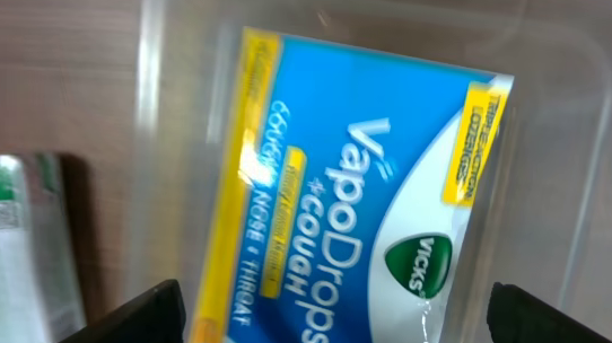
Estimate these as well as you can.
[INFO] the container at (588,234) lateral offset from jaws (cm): 12.1 right
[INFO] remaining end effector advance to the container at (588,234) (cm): 8.0
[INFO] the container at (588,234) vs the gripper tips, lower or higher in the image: higher
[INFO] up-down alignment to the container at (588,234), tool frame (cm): 3.6 down
